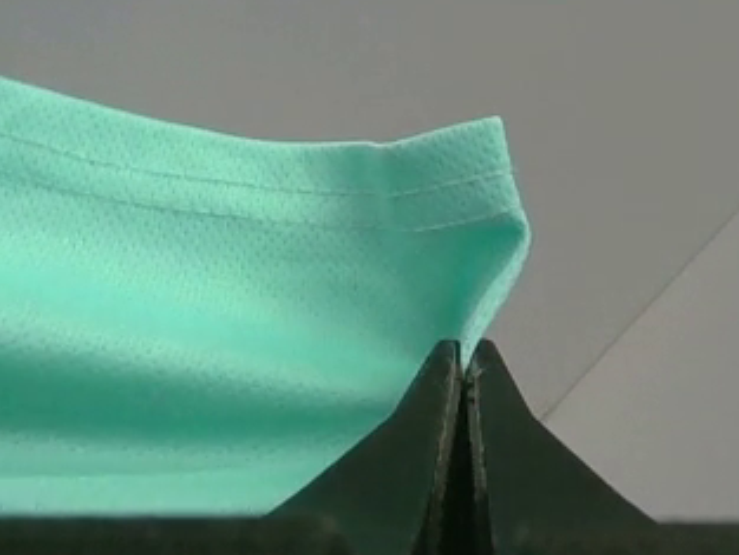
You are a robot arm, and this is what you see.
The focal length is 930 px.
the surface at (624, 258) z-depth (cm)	63
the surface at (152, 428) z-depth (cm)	17
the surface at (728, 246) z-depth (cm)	57
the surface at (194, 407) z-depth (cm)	17
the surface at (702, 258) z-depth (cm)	60
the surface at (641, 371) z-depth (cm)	63
